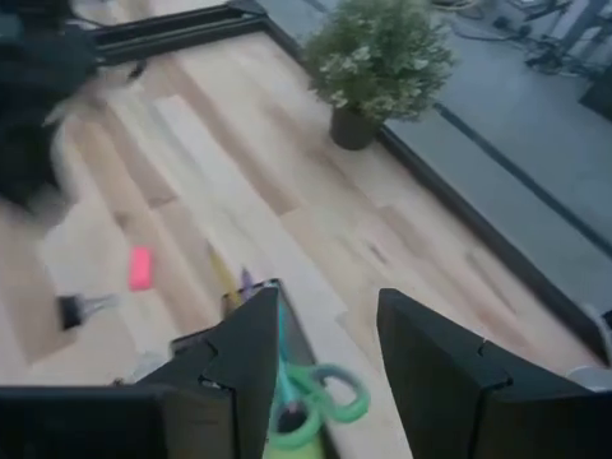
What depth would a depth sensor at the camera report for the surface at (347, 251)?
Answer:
roughly 526 mm
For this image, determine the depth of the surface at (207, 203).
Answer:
roughly 527 mm
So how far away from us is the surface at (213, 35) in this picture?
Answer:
roughly 729 mm
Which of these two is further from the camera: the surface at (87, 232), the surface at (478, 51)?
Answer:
the surface at (478, 51)
